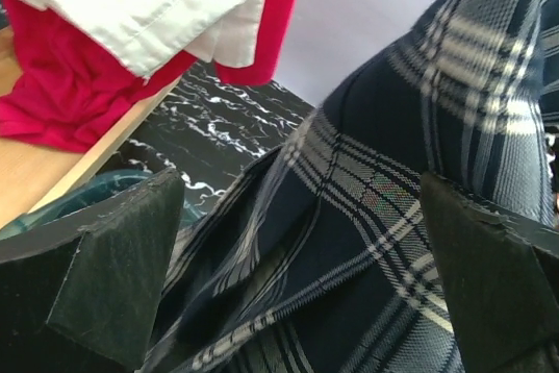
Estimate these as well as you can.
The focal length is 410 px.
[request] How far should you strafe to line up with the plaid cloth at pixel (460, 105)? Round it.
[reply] 2 inches right.
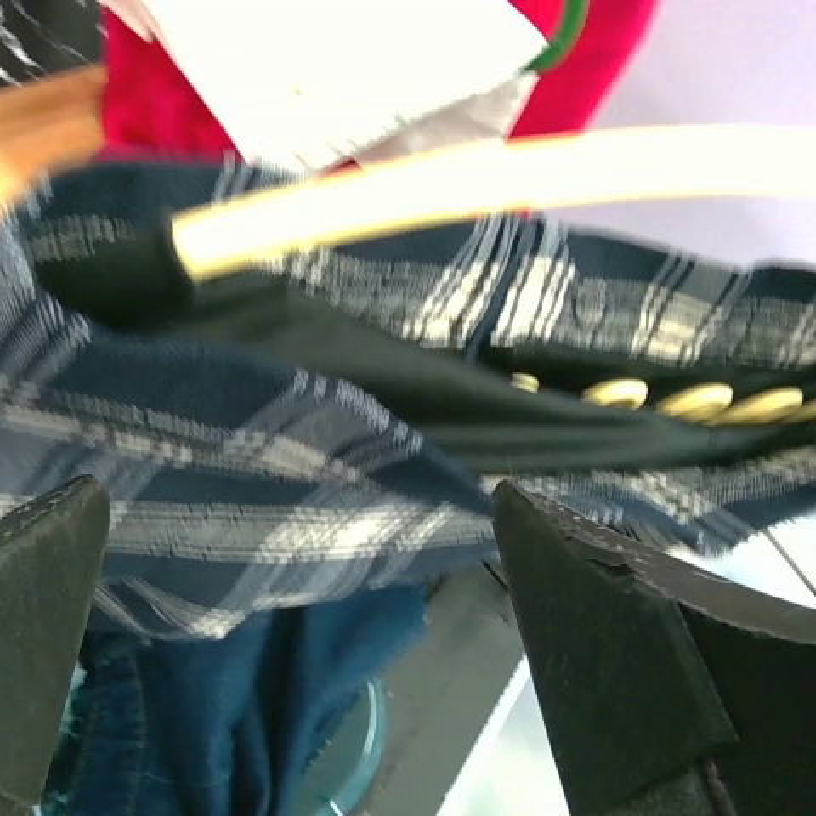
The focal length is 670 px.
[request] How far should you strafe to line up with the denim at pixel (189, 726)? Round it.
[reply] 3 inches left.
